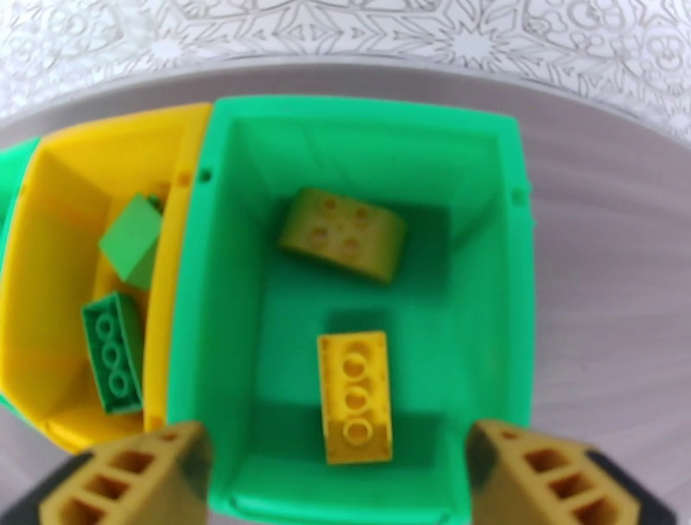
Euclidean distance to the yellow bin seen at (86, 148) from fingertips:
178 mm
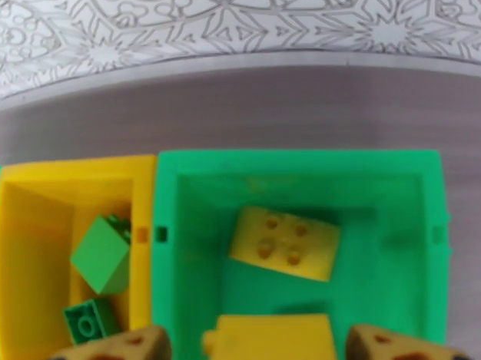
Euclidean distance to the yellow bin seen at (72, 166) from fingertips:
122 mm
